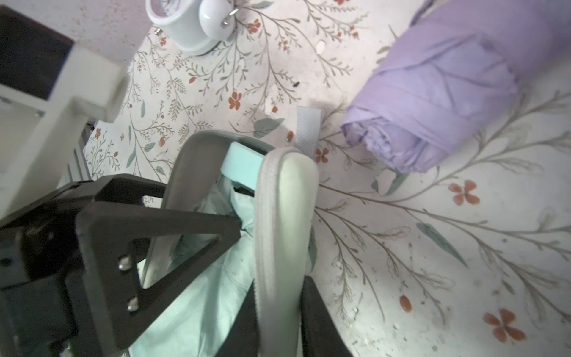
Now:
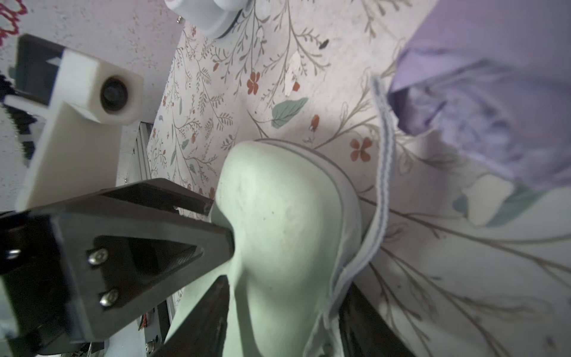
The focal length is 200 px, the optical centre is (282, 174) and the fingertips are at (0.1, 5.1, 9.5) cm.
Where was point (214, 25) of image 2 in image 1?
[196, 46]
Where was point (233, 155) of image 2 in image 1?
[235, 153]
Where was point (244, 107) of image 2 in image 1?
[226, 118]
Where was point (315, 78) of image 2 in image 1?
[290, 106]
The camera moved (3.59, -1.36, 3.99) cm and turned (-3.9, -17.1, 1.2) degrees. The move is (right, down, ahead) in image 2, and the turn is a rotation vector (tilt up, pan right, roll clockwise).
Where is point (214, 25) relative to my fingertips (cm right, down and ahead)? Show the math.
In image 1: (196, 46)
Lens distortion: small
Corrected for the turn = (196, 46) rotated by (3.9, 17.1, -1.2) degrees = (256, 39)
Disparity in x = 256 − 214 = 42 px
Pixels from centre = 256 − 282 = -26 px
Depth = (focal length × move right − pixels from centre × move ahead) / disparity = (200 × 3.59 − (-26) × 3.99) / 42 = (718 − (-103.74)) / 42 = 821.74 / 42 = 19.6 cm
Right of the camera ≈ -6.7 cm
Down from the camera ≈ -13.7 cm
From the fingertips = (right, down, depth) − fingertips = (-6.7, -13.7, 19.6) − (0.1, 5.1, 9.5) = (-6.8, -18.8, 10.1) cm
Between the fingers? no
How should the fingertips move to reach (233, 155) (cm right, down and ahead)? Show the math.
In image 1: (235, 153)
Lens distortion: small
Corrected for the turn = (235, 153) rotated by (3.9, 17.1, -1.2) degrees = (295, 140)
Disparity in x = 295 − 233 = 62 px
Pixels from centre = 295 − 282 = 13 px
Depth = (focal length × move right − pixels from centre × move ahead) / disparity = (200 × 3.59 − 13 × 3.99) / 62 = (718 − 51.87) / 62 = 666.13 / 62 = 10.7 cm
Right of the camera = (x − centre x) × depth / focal length = (233 − 282) × 10.7 / 200 = -2.6 cm
Down from the camera = (y − centre y) × depth / focal length = (155 − 174) × 10.7 / 200 = -1.0 cm
From the fingertips = (right, down, depth) − fingertips = (-2.6, -1.0, 10.7) − (0.1, 5.1, 9.5) = (-2.7, -6.1, 1.2) cm
Between the fingers? no
